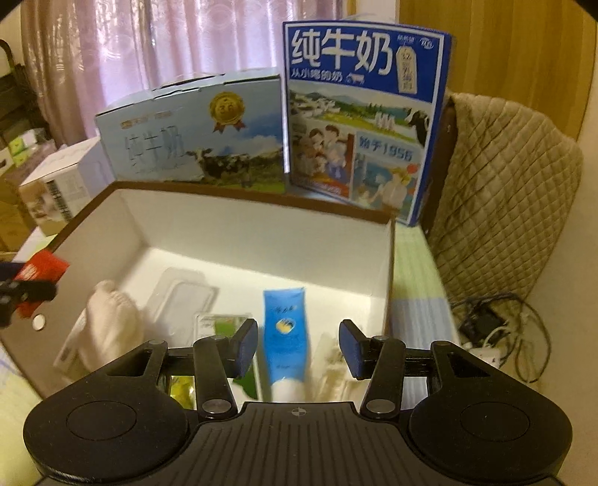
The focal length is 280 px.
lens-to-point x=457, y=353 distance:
0.076 m
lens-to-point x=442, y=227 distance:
0.473 m
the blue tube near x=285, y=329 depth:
0.270 m
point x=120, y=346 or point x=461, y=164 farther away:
point x=461, y=164
